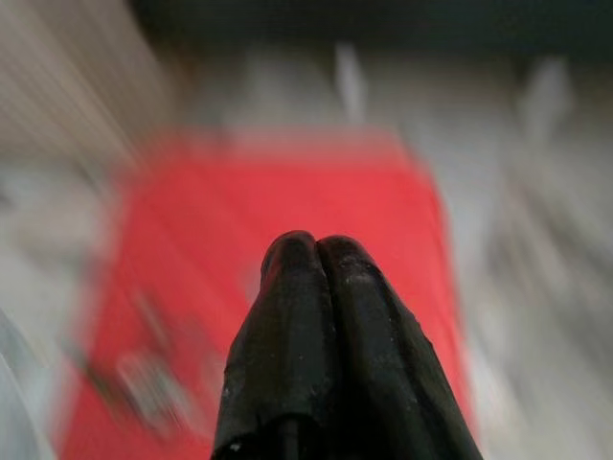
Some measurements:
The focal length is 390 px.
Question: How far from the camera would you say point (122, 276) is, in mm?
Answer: 285 mm

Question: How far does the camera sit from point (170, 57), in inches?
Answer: 30.9 in

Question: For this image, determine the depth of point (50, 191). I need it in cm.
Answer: 85.1 cm

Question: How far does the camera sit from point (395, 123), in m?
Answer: 0.894 m

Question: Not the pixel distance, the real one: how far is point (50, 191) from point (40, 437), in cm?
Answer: 49.1 cm

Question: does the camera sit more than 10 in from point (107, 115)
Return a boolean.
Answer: True

